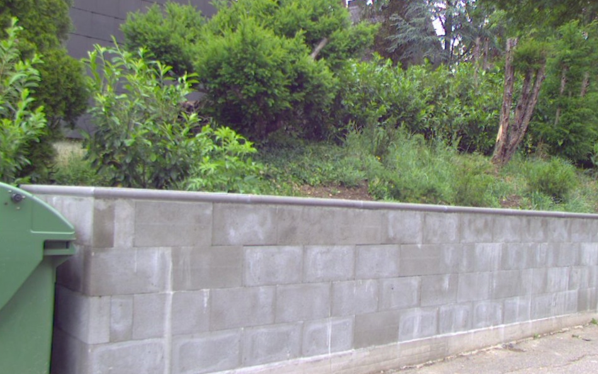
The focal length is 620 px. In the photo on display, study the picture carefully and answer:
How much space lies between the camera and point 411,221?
16.2 ft

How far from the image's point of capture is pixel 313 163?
23.5 feet

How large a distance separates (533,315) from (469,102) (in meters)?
6.43

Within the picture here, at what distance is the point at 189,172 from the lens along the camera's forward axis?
17.1ft

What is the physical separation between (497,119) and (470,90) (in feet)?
2.35

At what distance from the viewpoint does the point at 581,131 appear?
11732 millimetres

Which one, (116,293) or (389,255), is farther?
(389,255)

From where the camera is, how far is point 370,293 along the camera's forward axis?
15.3 feet

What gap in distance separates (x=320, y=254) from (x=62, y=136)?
8.15ft

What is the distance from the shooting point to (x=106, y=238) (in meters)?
3.35

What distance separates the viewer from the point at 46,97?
501cm

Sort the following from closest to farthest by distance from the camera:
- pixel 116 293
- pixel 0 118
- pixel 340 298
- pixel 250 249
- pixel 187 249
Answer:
pixel 116 293, pixel 187 249, pixel 250 249, pixel 340 298, pixel 0 118

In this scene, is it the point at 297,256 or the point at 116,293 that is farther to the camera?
the point at 297,256

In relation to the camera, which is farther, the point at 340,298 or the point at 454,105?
the point at 454,105

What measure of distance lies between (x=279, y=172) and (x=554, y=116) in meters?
7.80

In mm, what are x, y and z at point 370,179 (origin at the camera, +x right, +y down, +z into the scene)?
(840, -75, 7312)

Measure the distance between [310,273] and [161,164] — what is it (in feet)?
5.63

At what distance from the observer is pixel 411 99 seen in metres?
10.3

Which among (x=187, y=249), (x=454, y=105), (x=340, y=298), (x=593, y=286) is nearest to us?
(x=187, y=249)

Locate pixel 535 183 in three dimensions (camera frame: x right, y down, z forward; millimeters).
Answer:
(3632, -53, 9481)

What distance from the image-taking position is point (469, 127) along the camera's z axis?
458 inches

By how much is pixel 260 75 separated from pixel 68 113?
1851 mm

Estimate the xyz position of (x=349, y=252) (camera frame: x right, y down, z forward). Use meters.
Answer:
(0.37, 0.46, 4.52)
